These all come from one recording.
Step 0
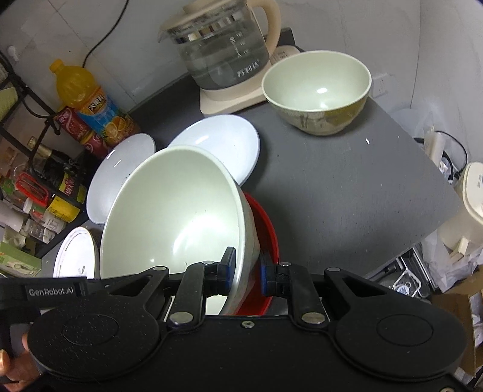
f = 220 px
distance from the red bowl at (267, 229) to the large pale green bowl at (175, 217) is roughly 0.082 metres
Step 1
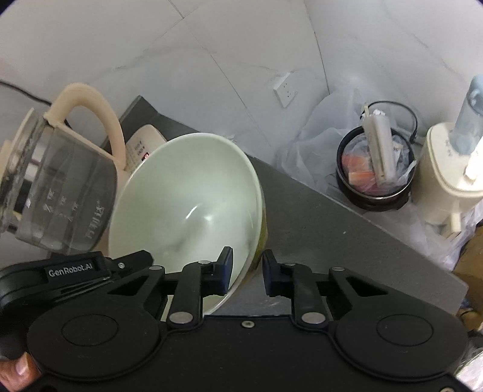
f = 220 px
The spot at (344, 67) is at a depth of 0.624 metres.
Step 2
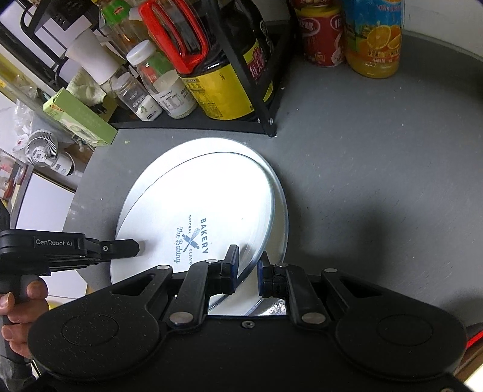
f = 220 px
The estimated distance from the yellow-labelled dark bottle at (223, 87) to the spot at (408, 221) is 0.233 metres.
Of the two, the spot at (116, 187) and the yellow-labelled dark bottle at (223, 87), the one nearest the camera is the yellow-labelled dark bottle at (223, 87).
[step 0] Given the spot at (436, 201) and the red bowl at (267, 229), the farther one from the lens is the spot at (436, 201).
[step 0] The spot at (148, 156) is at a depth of 0.387 metres.
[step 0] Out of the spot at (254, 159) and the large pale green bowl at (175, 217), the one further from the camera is the spot at (254, 159).
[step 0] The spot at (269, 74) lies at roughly 0.291 metres from the camera.
